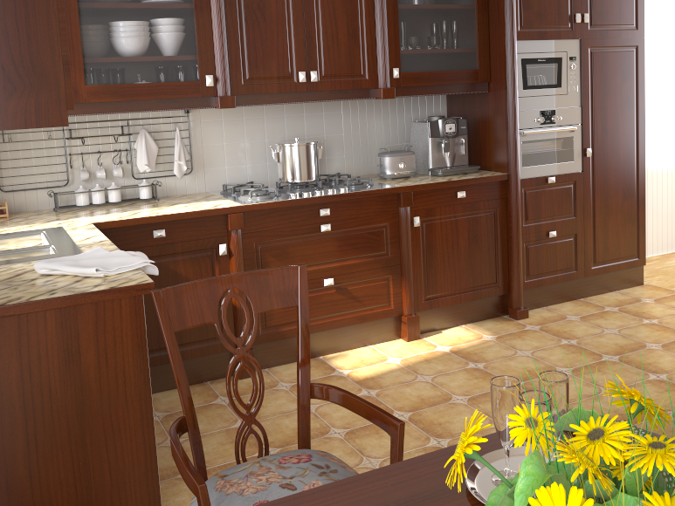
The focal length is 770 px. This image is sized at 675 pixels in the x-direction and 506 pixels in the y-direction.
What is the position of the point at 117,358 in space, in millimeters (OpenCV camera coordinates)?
(-602, 285, 2184)

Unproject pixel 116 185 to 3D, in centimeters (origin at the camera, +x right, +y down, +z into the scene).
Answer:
(-110, -34, 388)

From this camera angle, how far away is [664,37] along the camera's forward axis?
5286 millimetres

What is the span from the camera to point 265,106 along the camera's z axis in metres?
4.14

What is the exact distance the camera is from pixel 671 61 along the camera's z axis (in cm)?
535

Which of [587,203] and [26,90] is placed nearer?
[26,90]

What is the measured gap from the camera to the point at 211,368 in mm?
3671

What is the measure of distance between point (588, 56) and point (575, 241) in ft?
3.53

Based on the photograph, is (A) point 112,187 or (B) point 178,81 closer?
(B) point 178,81

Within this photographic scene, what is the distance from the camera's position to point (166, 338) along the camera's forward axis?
1561mm

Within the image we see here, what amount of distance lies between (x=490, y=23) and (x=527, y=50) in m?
0.25

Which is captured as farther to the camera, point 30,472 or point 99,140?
point 99,140

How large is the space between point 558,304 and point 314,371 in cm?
162

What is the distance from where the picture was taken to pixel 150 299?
11.4 feet

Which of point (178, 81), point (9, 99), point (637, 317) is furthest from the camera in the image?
point (637, 317)

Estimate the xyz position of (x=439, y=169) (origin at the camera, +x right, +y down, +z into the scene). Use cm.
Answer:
(56, -45, 417)

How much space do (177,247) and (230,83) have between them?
0.80 m

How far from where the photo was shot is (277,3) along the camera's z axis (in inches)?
142

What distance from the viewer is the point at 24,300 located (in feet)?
6.78

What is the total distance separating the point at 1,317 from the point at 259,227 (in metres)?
1.69

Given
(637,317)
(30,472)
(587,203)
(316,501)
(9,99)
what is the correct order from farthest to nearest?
(587,203), (637,317), (30,472), (9,99), (316,501)

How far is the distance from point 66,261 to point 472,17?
265 cm

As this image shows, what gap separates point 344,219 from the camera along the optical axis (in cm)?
381
